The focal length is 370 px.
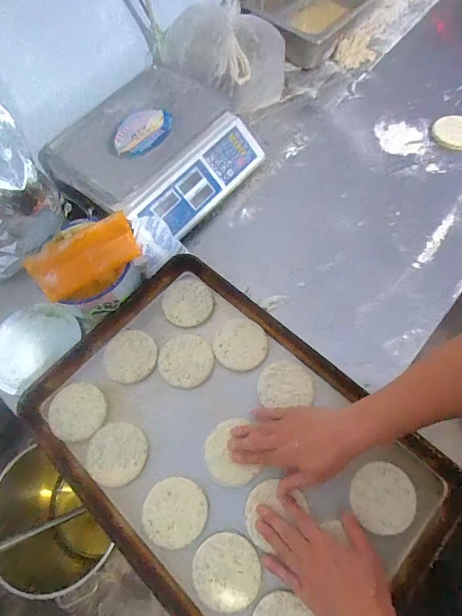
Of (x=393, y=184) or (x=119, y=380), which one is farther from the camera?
(x=393, y=184)

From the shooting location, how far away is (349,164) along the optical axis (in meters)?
0.840

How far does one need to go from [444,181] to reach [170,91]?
63.5 centimetres

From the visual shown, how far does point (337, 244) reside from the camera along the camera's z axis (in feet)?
2.452

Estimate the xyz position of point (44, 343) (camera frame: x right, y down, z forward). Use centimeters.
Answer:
(-34.7, 6.7, 68.5)

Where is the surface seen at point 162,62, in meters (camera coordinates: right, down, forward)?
(-0.155, -0.552, 0.829)

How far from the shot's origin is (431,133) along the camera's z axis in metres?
0.862

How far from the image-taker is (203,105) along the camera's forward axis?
0.804 meters

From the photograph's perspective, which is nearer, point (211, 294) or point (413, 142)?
point (211, 294)

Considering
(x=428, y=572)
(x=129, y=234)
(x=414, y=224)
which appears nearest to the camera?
(x=428, y=572)

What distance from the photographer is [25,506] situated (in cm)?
103.4

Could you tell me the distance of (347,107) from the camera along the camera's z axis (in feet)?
3.021

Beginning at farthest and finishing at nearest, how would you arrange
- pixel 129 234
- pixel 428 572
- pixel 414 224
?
pixel 414 224 → pixel 129 234 → pixel 428 572

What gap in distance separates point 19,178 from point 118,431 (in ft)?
1.577

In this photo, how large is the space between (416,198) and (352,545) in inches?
26.44

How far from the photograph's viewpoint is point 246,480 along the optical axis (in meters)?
0.571

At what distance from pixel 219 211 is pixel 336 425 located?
1.595 feet

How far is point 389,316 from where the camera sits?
0.678m

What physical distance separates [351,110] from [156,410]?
2.756ft

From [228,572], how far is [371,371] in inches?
15.07

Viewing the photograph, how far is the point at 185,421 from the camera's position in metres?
0.616

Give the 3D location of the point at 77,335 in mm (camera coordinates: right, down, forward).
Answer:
(-282, 50, 679)

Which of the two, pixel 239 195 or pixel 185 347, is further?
pixel 239 195
